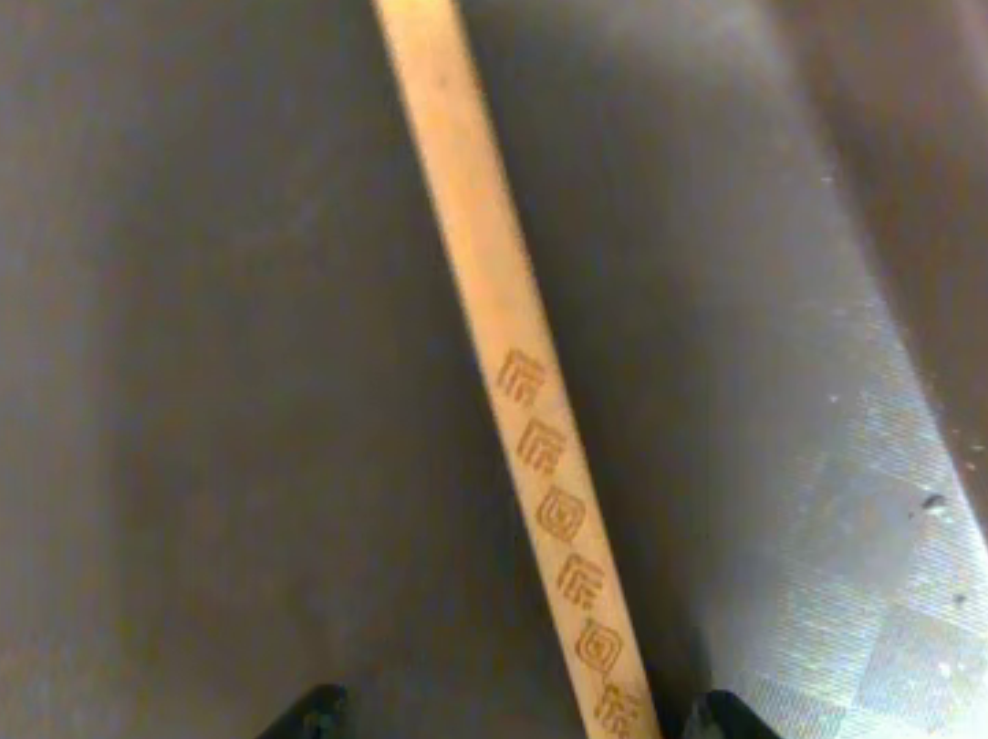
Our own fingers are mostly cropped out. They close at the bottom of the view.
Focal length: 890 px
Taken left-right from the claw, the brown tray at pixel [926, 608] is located 1.6 inches right.
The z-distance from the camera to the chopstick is 3.3 inches.
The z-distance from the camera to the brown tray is 3.4 inches.
